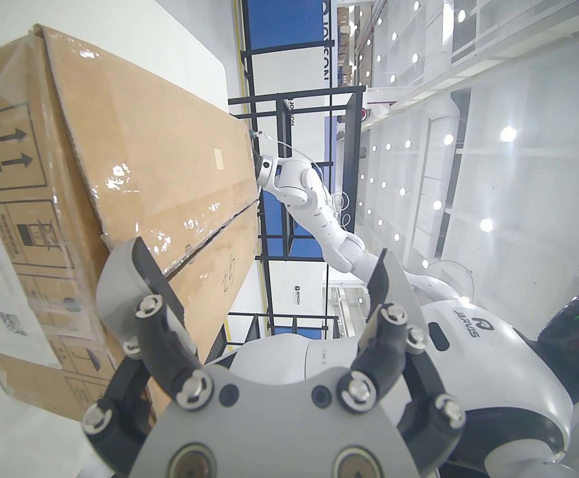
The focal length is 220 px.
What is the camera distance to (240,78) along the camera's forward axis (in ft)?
8.745

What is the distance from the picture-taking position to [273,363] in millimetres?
485

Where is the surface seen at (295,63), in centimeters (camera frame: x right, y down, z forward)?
(22.5, -218.0, 254.9)

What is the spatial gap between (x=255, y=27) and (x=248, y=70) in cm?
46.1

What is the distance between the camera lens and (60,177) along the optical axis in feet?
0.259

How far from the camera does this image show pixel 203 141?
0.188 metres

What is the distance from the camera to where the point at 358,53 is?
454.1 cm

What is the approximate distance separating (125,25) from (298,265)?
11.021 ft

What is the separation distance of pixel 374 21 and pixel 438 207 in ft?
13.445

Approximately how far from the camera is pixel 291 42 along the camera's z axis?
2454mm

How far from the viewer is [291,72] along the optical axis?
258.7 centimetres

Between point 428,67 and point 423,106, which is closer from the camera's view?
point 428,67

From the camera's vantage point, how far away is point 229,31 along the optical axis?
2270mm

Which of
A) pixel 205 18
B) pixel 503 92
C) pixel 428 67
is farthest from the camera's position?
pixel 428 67

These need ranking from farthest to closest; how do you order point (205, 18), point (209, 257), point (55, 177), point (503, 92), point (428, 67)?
point (428, 67), point (503, 92), point (205, 18), point (209, 257), point (55, 177)

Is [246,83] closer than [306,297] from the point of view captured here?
Yes

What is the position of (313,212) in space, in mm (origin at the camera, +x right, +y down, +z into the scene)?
(91, -75, 537)

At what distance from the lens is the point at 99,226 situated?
3.73 inches

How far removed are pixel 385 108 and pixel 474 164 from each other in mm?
2142

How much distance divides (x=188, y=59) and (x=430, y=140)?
5.495 m

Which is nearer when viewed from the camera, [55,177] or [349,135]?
[55,177]

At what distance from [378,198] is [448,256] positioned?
2.151m

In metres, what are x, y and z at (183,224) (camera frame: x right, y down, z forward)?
(-0.067, -0.013, 0.156)
